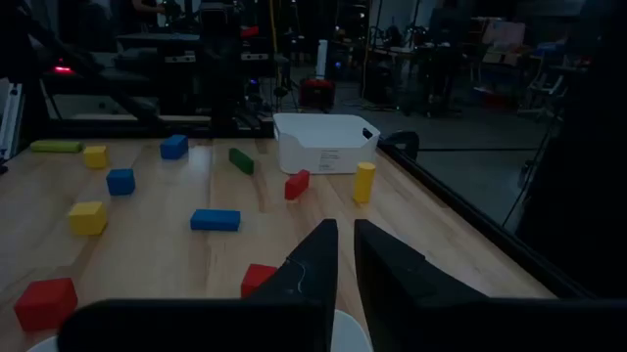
The gripper's remaining advance to be level with the red block at (44, 306) is four inches.
Right now, the small red cube at (297, 184) is sixteen inches from the gripper tips.
To line up on the red block at (44, 306), the camera view shows the gripper should go down.
Horizontally, the red block at (44, 306) is offset from the gripper to the left.
